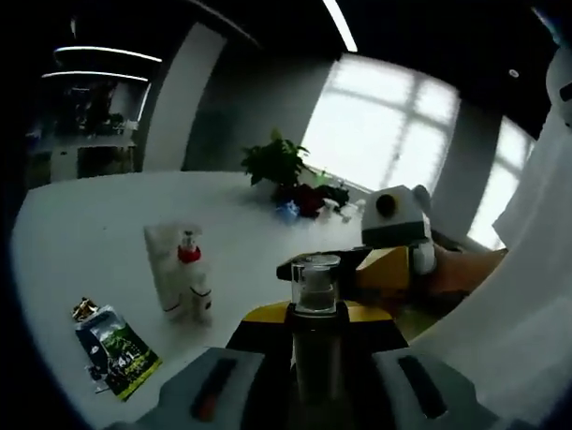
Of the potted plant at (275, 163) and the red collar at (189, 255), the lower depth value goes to the red collar.
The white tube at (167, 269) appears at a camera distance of twenty-five centimetres.
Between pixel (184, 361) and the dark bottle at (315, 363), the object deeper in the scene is pixel (184, 361).
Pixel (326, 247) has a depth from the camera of seventy-six centimetres.
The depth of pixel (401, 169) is one hundred ninety-four centimetres.
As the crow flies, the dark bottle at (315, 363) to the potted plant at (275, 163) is one hundred centimetres.
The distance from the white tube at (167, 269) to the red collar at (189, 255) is five centimetres.
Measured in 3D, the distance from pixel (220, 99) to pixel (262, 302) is three hundred thirty-nine centimetres.
